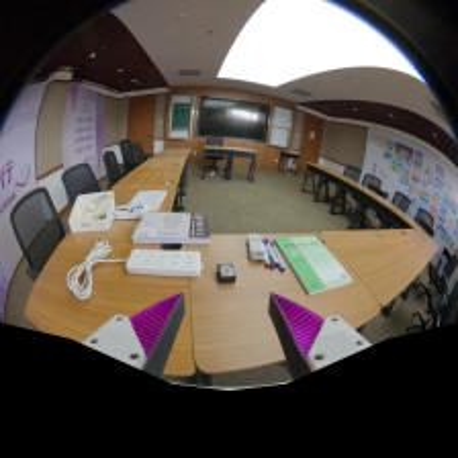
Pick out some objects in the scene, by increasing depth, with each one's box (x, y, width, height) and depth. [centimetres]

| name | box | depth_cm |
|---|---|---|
| small black box | [217, 264, 20, 18] | 47.8 |
| white power strip | [127, 249, 73, 27] | 47.9 |
| green book | [276, 235, 76, 59] | 53.5 |
| white box | [67, 190, 47, 43] | 58.2 |
| thick gray book | [131, 213, 80, 30] | 62.9 |
| black mesh chair | [102, 151, 21, 37] | 166.5 |
| black mesh chair | [119, 139, 22, 35] | 217.1 |
| black mesh chair | [133, 143, 20, 19] | 278.6 |
| black mesh chair | [352, 174, 30, 53] | 284.9 |
| black mesh chair | [329, 166, 33, 49] | 354.3 |
| black mesh chair | [204, 137, 21, 37] | 403.1 |
| black display screen | [198, 98, 72, 45] | 476.6 |

